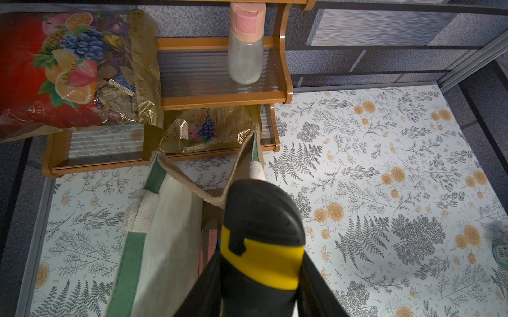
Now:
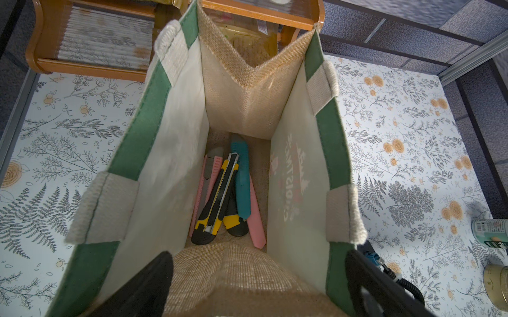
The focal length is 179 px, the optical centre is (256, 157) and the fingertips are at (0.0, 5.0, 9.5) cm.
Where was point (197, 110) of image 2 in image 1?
[183, 209]
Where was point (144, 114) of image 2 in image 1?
[121, 284]
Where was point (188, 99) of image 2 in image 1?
[169, 214]
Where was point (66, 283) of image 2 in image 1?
out of view
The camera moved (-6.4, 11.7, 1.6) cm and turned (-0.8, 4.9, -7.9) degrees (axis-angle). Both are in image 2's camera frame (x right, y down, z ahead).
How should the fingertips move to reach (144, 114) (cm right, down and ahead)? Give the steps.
Same point in image 1: (121, 284)
Lens distortion: small
Without the rotation = (121, 284) rotated by (0.8, -4.9, 7.9) degrees = (79, 268)
Disparity in y = 268 - 114 = 154 px
Pixels from centre = 268 - 157 = 111 px
Depth = (focal length · move down - pixels from centre · move ahead) / disparity = (179 · 11.7 - 111 · 1.6) / 154 = (2094.3 - 177.6) / 154 = 1916.7 / 154 = 12.4 cm
Right of the camera ≈ -7.8 cm
Down from the camera ≈ -2.8 cm
From the fingertips = (right, down, depth) - fingertips = (-7.8, -2.8, 12.4) - (0.0, 5.0, 9.5) = (-7.8, -7.8, 2.9) cm
Between the fingers? no
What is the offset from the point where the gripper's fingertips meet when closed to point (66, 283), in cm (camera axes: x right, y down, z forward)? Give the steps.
Same point in image 1: out of view, so can't triangulate
Estimated depth ≈ 9.1 cm
Right of the camera ≈ -9.7 cm
Down from the camera ≈ 6.0 cm
From the fingertips = (right, down, depth) - fingertips = (-9.7, 6.0, 9.1) - (0.0, 5.0, 9.5) = (-9.7, 1.0, -0.4) cm
Between the fingers? no
